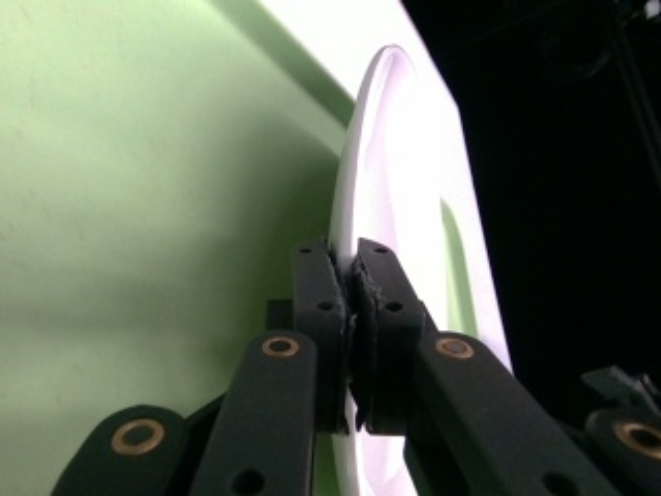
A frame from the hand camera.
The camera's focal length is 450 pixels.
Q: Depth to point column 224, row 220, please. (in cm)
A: 14
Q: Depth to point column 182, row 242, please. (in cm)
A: 12
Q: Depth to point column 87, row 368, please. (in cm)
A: 9
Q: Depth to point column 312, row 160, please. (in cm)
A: 21
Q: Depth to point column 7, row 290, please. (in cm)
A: 8
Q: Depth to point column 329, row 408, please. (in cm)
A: 9
